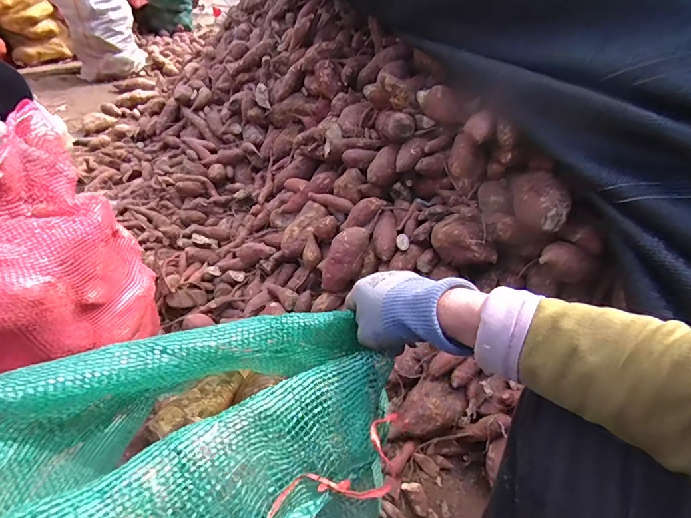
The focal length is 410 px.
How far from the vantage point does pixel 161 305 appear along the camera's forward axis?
84.1 cm

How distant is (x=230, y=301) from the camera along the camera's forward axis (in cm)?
87.6

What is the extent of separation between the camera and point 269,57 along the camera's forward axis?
124.9 centimetres

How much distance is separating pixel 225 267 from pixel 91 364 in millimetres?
576

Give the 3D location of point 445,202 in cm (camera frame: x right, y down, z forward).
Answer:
(20.2, -11.4, 82.6)

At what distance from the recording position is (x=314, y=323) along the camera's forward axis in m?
0.42

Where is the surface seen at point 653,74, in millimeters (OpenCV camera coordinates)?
(382, -228, 505)

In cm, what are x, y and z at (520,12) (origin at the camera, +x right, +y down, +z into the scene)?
(28.7, -40.4, 66.6)

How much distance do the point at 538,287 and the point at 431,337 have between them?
432mm

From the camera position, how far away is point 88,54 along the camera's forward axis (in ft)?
6.42

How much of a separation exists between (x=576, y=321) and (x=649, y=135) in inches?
13.54

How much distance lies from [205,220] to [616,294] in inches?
36.58

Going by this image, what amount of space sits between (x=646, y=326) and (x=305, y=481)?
295 millimetres

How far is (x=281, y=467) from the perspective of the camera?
0.34 m

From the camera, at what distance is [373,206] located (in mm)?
812

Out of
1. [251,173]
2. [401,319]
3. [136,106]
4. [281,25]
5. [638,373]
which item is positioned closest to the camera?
[638,373]

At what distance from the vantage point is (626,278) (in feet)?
1.79

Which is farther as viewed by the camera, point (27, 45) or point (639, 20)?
point (27, 45)

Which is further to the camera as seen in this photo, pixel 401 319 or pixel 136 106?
pixel 136 106

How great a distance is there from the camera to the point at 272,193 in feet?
3.56

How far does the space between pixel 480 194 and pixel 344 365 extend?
48.8 centimetres

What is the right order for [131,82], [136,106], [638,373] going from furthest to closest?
[131,82], [136,106], [638,373]

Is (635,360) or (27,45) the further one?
(27,45)
